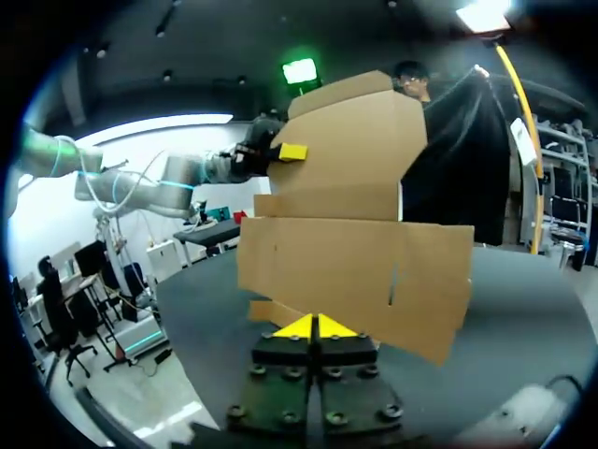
Prompt: Find the depth of the spot at column 238, row 325. Measure in centimetres. Leave out the unit.
Response: 32

Prompt: Measure the spot at column 152, row 224 to the spot at column 170, row 259, straight line. Measure in centimetres. Leave out the unit.
Response: 66

Prompt: Along the viewing direction, how far away is the spot at column 232, row 80 (centimetres)? Leave out the unit.
Response: 236

